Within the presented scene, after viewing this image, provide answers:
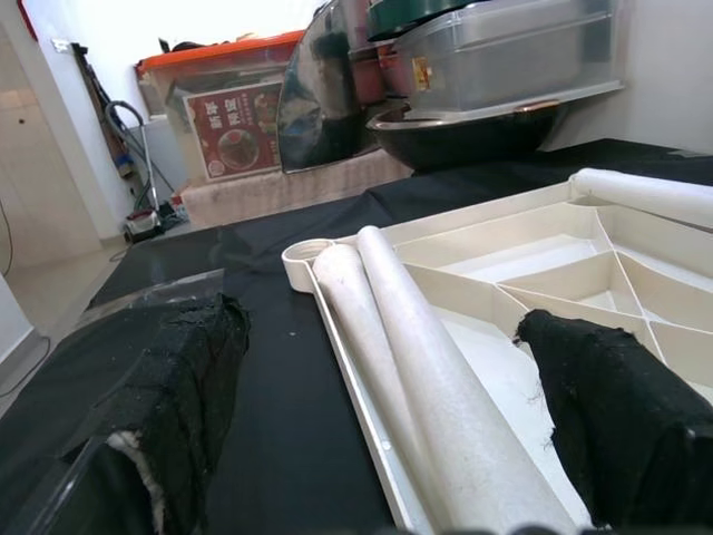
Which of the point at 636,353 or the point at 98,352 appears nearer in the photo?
the point at 636,353

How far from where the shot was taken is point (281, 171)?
1.027 m

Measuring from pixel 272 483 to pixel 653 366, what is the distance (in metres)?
0.222

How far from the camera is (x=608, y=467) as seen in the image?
0.243ft

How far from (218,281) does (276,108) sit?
59.5 cm

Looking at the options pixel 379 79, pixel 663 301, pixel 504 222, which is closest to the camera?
pixel 663 301

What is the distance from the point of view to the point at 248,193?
40.14 inches

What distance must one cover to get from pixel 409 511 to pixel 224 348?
13.4 cm

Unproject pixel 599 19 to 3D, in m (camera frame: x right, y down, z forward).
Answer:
(0.349, -0.370, 0.666)

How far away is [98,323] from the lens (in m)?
0.463

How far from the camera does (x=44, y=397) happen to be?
1.177ft

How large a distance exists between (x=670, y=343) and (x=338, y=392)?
0.201m

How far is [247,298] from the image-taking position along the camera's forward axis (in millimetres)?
457

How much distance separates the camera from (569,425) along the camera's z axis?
0.085 meters

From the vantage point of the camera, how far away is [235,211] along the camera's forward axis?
3.369ft

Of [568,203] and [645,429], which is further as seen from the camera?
[568,203]

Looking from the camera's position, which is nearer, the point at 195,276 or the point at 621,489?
the point at 621,489

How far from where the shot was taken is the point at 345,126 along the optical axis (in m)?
1.042

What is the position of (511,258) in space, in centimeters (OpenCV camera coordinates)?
(13.7, -1.2, 41.7)

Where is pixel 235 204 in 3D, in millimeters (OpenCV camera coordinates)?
(-280, -150, 1022)

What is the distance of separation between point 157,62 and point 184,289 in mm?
645

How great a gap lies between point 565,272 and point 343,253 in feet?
0.594

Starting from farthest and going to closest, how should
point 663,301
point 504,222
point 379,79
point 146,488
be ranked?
point 379,79, point 504,222, point 663,301, point 146,488
